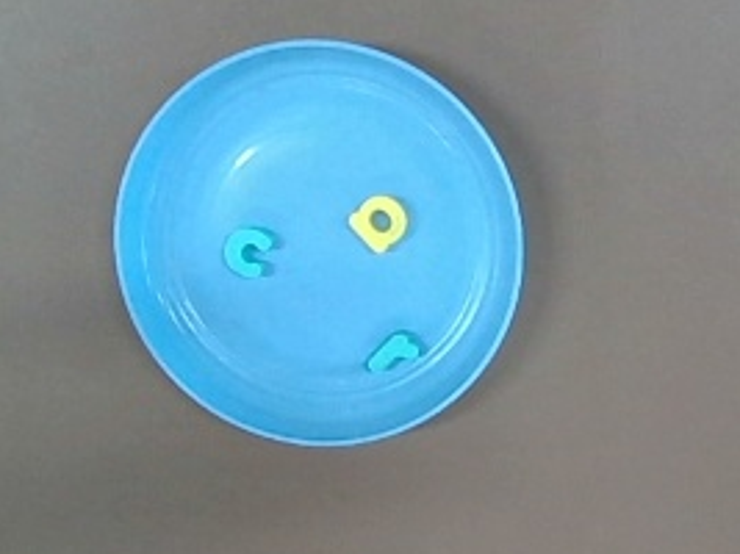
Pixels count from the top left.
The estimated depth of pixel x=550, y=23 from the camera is 511 millimeters.
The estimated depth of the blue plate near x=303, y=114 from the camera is 531 millimeters.
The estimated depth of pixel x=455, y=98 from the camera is 525 millimeters.
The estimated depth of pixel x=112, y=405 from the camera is 579 millimeters.
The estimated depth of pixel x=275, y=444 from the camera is 570 millimeters.
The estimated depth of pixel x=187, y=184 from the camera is 539 millimeters.
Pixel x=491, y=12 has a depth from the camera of 514 millimeters.
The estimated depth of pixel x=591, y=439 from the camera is 546 millimeters.
